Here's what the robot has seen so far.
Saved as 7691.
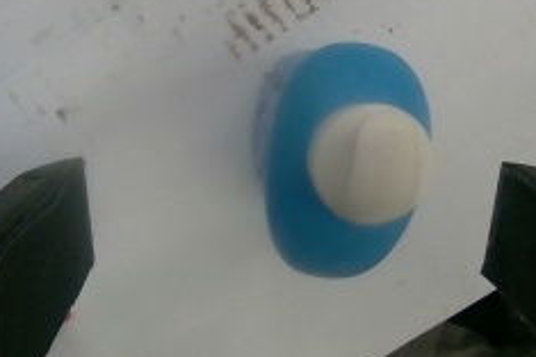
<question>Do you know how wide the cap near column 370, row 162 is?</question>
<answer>30 millimeters.</answer>
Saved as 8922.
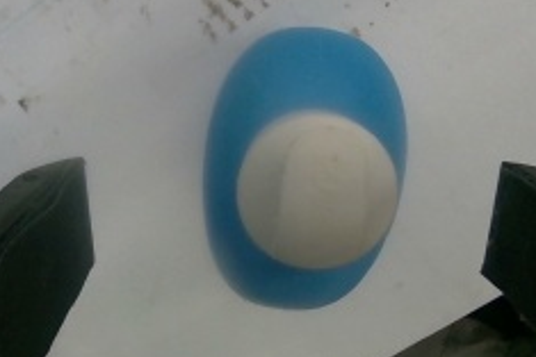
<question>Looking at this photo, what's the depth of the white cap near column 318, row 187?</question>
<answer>91 millimeters.</answer>
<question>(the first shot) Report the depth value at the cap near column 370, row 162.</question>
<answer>124 millimeters.</answer>
